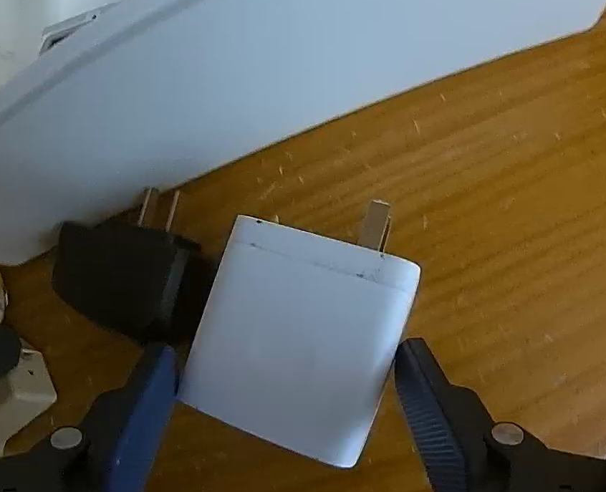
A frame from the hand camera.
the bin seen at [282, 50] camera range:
10.7 centimetres
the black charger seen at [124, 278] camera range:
13.5 centimetres
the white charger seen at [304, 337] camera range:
11.0 centimetres
